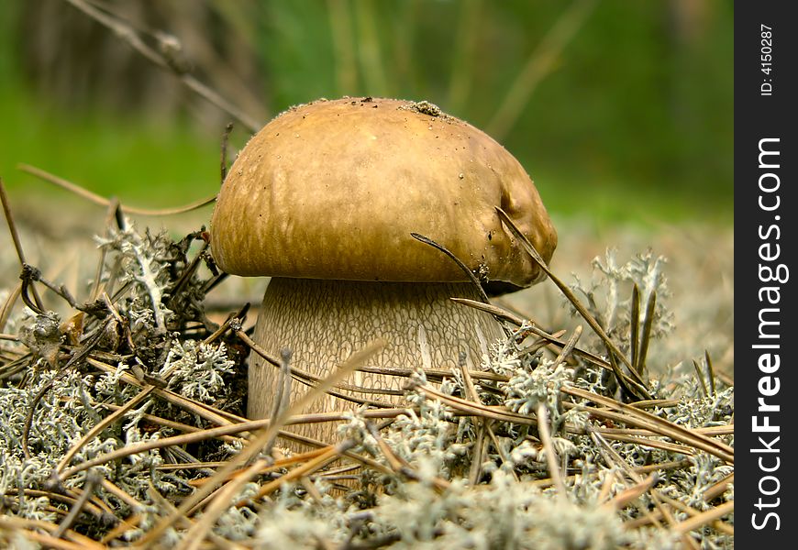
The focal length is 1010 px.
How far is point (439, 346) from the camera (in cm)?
22.8
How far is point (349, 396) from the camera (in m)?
0.22
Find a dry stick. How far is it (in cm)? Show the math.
Position in the image: (105, 200)
Edges: (16, 167), (209, 203)
Apparent size = √((209 - 16)² + (203 - 167)²) = 196 px
Real size ≈ 5.2 cm
Depth = focal length × real size / apparent size = 1010 × 5.2 / 196 = 26.8 cm
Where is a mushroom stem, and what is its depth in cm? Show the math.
Position in the image: (356, 325)
Edges: (251, 357), (492, 316)
Apparent size = √((492 - 251)² + (357 - 316)²) = 244 px
Real size ≈ 5.5 cm
Depth = focal length × real size / apparent size = 1010 × 5.5 / 244 = 22.8 cm
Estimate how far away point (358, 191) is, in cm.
20.6
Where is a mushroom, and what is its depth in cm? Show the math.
Position in the image: (364, 243)
Edges: (232, 273), (526, 174)
Apparent size = √((526 - 232)² + (273 - 174)²) = 310 px
Real size ≈ 6.6 cm
Depth = focal length × real size / apparent size = 1010 × 6.6 / 310 = 21.5 cm
